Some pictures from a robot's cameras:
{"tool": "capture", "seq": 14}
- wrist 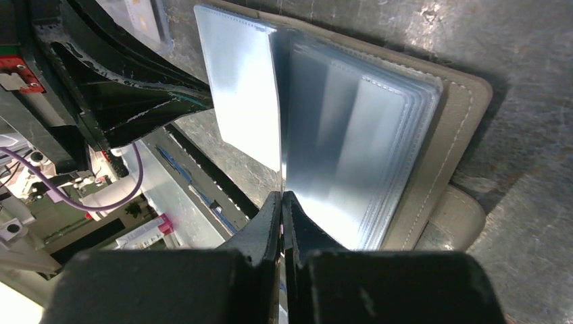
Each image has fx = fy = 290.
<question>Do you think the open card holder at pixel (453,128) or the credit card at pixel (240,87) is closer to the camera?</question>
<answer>the open card holder</answer>
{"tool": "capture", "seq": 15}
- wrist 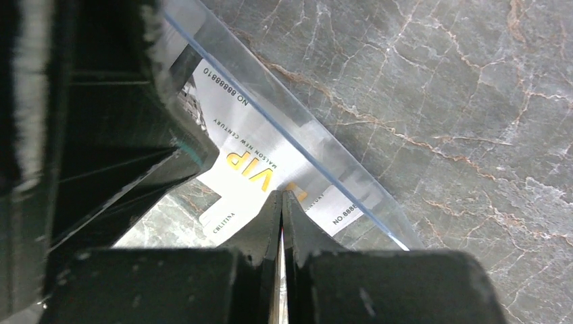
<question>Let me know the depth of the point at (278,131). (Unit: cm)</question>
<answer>about 14.8 cm</answer>
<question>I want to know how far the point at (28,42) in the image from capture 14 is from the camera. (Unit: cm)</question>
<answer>about 10.1 cm</answer>
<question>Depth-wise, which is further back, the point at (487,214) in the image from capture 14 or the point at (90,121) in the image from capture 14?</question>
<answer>the point at (90,121) in the image from capture 14</answer>
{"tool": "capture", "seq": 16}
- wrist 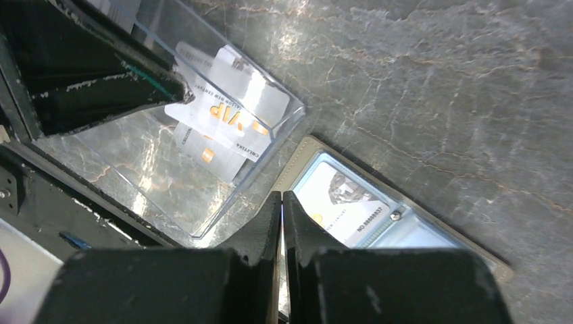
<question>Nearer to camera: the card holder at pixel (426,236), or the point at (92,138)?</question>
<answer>the card holder at pixel (426,236)</answer>
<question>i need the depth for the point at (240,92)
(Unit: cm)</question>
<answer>about 20.3 cm</answer>
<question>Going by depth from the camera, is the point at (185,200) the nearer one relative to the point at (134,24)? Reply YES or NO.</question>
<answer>NO</answer>
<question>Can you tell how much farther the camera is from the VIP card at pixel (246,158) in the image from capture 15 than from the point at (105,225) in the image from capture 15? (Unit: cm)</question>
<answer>about 6.7 cm</answer>
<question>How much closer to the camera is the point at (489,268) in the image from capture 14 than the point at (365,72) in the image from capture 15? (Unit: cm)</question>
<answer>2.4 cm</answer>
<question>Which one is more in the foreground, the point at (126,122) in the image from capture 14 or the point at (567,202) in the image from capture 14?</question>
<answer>the point at (567,202) in the image from capture 14</answer>
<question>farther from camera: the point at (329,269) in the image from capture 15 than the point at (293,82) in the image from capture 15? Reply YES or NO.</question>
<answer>NO</answer>
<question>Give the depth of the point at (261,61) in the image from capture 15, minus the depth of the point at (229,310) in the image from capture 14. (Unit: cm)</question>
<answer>10.9 cm</answer>
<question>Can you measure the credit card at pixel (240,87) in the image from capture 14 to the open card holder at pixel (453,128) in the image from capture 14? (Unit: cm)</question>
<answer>about 10.9 cm</answer>
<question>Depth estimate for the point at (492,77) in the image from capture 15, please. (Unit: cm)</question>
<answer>about 13.1 cm</answer>
